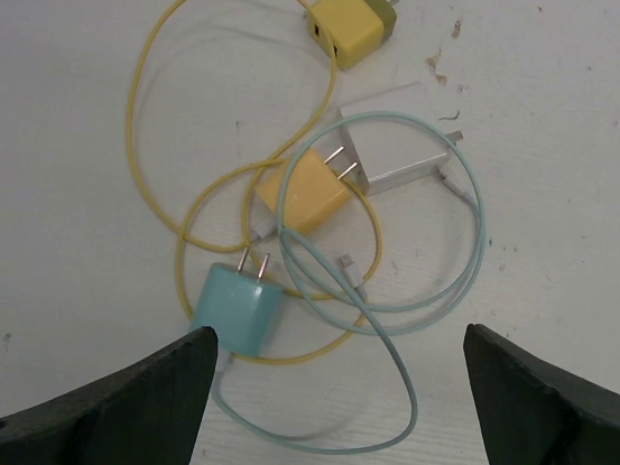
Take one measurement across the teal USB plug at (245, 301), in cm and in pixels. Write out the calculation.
True size ≈ 4.2 cm
Edge pixels: (203, 287), (276, 312)
Size in the image = sqrt((276 - 203)^2 + (312 - 287)^2) = 77 px
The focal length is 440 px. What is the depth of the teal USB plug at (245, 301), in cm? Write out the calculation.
Depth = focal length * true size / size in the image = 440 * 4.2 / 77 = 24.0 cm
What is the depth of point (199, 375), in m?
0.130
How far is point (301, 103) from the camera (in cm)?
28.8
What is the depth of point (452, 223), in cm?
29.4
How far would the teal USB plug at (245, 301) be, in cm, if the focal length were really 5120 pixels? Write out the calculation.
Depth = focal length * true size / size in the image = 5120 * 4.2 / 77 = 279.3 cm
